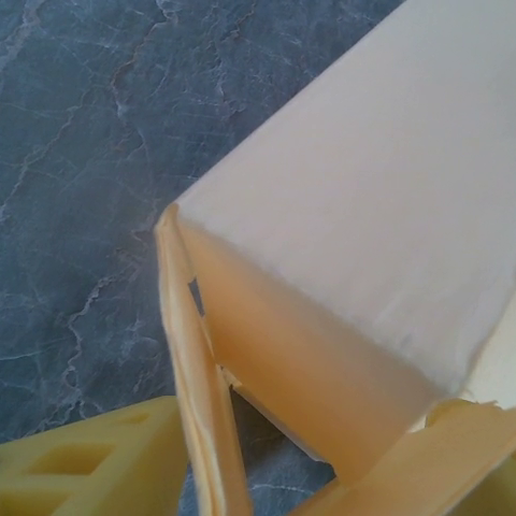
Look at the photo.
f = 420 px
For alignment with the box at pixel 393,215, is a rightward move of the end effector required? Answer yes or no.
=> Yes
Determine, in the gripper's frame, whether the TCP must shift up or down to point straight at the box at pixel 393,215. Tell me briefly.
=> Move the gripper up.
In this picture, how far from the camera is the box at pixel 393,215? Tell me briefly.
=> Roughly 8.1 cm.
